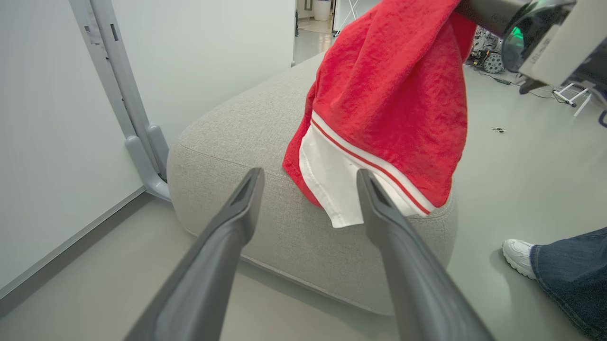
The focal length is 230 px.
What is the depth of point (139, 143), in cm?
62.4
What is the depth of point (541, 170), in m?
1.052
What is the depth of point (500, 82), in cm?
233.0
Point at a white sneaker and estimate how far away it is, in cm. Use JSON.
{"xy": [517, 256], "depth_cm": 60.4}
